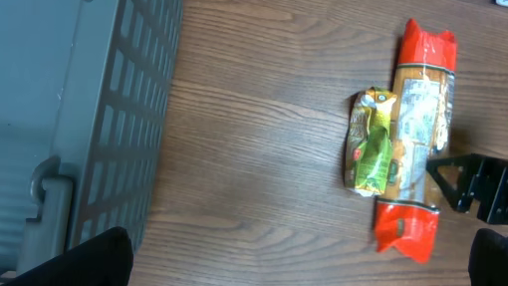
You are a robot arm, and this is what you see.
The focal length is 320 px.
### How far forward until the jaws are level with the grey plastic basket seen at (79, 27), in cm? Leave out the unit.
10.6

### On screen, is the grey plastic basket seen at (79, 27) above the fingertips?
Yep

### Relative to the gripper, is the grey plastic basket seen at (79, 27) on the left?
Yep

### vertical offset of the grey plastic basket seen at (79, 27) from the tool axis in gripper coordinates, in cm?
up: 4.7

